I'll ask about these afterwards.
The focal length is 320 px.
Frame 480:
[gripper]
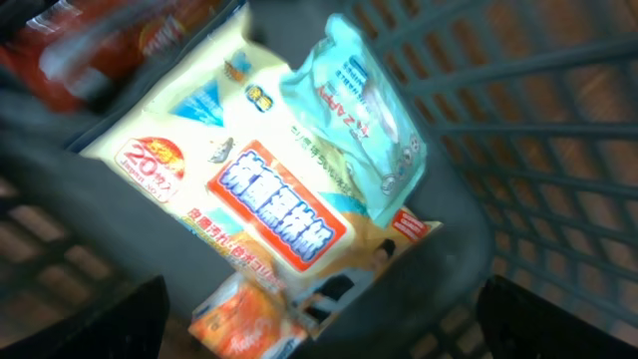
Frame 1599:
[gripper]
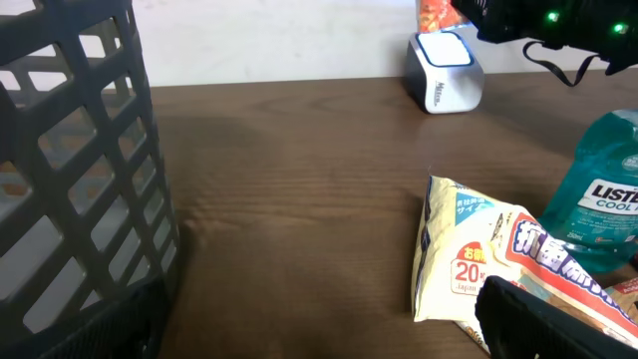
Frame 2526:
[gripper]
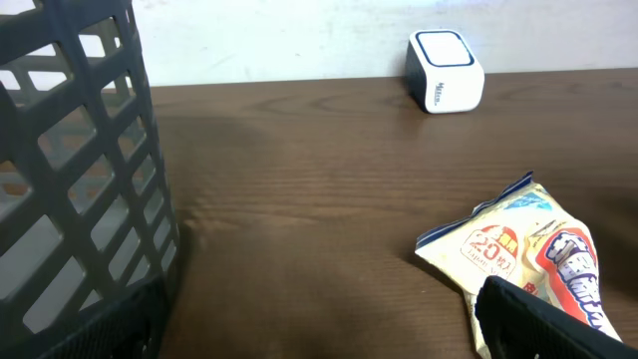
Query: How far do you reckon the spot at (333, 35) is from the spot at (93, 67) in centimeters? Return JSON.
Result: {"estimate_cm": 45.4}
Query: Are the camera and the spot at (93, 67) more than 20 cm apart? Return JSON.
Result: {"estimate": false}
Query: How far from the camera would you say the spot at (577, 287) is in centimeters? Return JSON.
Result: {"estimate_cm": 18.1}
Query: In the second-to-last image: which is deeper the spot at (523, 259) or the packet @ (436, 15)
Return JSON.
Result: {"estimate": "packet @ (436, 15)"}
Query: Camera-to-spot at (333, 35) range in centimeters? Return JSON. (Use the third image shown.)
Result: {"estimate_cm": 52.6}
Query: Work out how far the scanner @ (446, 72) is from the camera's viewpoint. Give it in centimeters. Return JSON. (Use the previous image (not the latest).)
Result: {"estimate_cm": 44.1}
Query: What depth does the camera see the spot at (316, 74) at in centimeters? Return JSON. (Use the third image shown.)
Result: {"estimate_cm": 56.3}
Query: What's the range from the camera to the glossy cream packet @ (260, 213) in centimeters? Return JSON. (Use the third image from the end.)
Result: {"estimate_cm": 20.8}
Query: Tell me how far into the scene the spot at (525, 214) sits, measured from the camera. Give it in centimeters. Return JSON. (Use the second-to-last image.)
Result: {"estimate_cm": 21.4}
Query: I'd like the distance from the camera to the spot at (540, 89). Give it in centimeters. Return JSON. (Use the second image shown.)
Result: {"estimate_cm": 54.3}
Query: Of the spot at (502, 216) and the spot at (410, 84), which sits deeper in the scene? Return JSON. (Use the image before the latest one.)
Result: {"estimate": "spot at (410, 84)"}
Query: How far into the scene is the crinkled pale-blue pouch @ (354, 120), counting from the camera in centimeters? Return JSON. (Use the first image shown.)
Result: {"estimate_cm": 20.9}
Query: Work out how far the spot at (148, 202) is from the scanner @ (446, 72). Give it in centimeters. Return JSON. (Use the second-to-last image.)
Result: {"estimate_cm": 40.6}
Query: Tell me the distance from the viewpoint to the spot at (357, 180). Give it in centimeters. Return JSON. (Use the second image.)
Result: {"estimate_cm": 35.7}
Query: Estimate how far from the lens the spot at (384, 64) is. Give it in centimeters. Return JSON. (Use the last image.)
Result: {"estimate_cm": 56.3}
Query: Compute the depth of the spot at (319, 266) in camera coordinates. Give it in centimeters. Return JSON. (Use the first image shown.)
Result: {"estimate_cm": 22.1}
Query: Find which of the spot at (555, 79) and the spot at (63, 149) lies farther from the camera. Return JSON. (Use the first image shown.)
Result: {"estimate": "spot at (63, 149)"}
